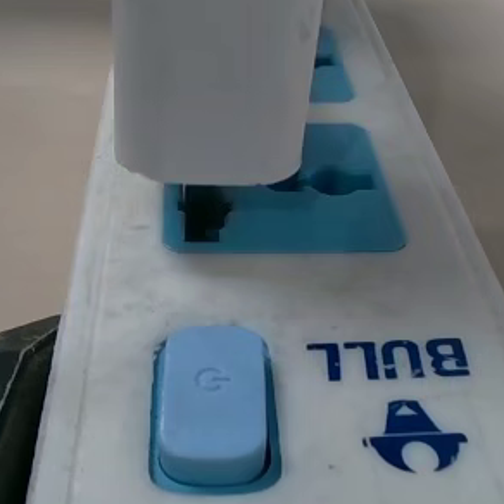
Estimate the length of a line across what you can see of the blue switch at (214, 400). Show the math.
Physical span ≈ 1.7 cm
Edges: (214, 327), (214, 492)
Apparent span = 492 - 327 = 165 px
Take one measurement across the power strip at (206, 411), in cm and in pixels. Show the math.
Physical span ≈ 5.6 cm
Edges: (27, 497), (493, 275)
Apparent span = √((493 - 27)² + (497 - 275)²) = 516 px
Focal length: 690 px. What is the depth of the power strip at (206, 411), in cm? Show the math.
Depth = focal length × physical span / apparent span = 690 × 5.6 / 516 = 7.5 cm
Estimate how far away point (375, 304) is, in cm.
7.6
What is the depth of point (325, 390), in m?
0.068
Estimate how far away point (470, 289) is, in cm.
7.7
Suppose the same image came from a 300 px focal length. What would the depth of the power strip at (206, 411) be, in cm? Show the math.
Depth = focal length × physical span / apparent span = 300 × 5.6 / 516 = 3.3 cm
